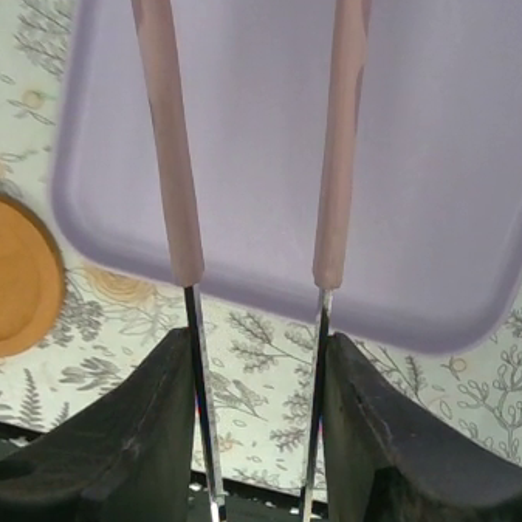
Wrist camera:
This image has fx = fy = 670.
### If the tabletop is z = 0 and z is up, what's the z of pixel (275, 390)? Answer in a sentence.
Its height is 0.0 centimeters.

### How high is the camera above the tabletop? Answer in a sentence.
It's 30.7 centimeters up.

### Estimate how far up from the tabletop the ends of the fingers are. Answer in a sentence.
The drop is 17.1 centimeters.

